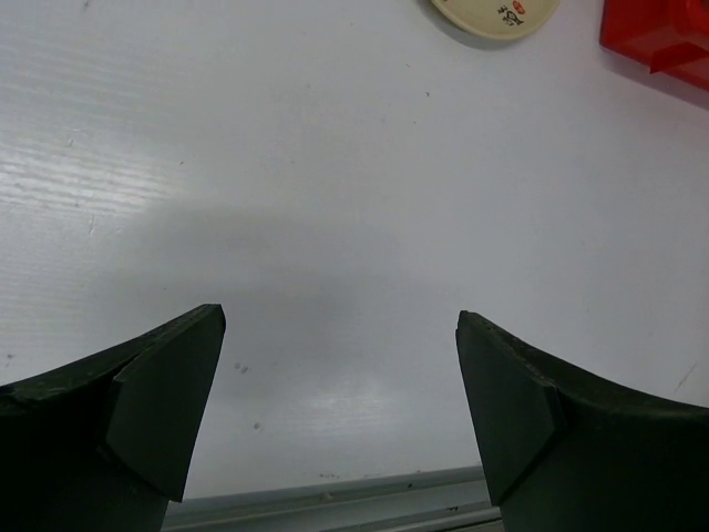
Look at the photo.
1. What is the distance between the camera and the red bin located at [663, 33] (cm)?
32.4 cm
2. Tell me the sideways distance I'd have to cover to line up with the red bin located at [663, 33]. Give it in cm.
Right: 23.6 cm
